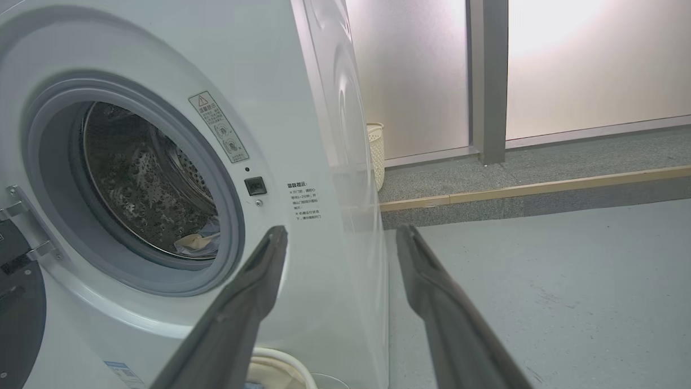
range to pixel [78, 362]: 578 mm
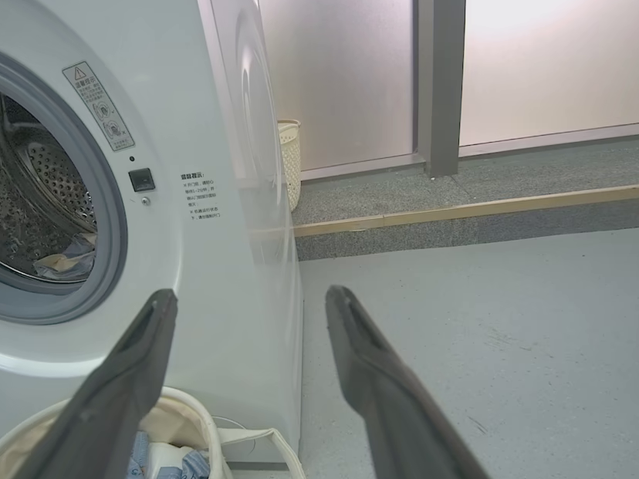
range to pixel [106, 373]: 71 mm
